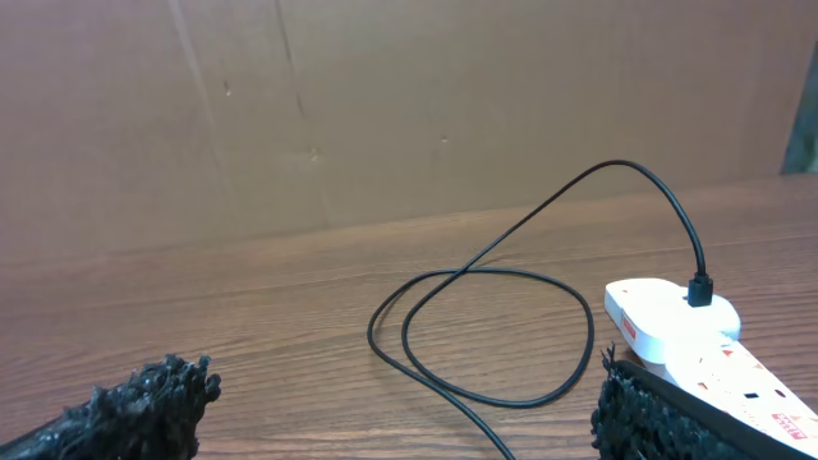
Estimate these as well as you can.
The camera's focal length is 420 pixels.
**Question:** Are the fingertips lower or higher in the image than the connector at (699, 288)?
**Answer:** Lower.

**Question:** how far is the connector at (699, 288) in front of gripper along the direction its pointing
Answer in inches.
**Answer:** 6.7in.

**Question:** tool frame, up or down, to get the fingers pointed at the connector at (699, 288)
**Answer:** Down.

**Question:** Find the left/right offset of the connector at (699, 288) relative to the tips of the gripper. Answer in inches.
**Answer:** Right by 7.9in.

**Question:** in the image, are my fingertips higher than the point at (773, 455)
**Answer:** Yes.

